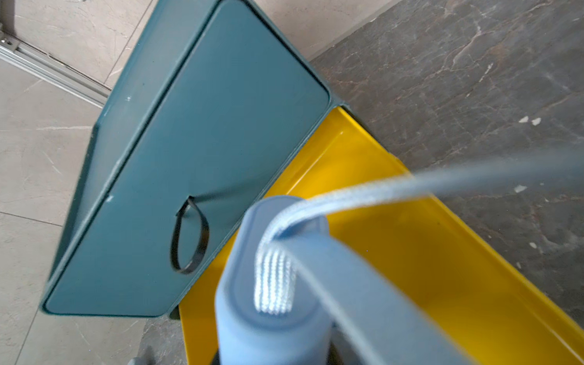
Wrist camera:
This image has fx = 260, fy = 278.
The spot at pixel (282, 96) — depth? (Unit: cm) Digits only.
12.9
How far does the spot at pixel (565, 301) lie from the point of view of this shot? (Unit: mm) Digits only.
171
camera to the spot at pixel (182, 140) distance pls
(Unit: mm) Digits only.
121
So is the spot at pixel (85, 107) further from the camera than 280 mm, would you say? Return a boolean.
True
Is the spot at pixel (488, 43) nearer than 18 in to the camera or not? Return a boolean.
True
